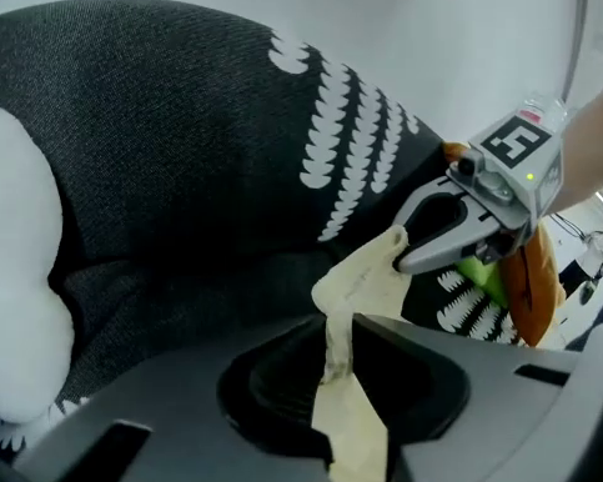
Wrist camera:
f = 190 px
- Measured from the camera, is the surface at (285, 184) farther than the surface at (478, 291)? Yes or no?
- no
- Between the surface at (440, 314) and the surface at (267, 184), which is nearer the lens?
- the surface at (267, 184)
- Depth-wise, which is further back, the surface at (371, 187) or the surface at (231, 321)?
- the surface at (371, 187)
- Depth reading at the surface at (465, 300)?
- roughly 32.2 centimeters
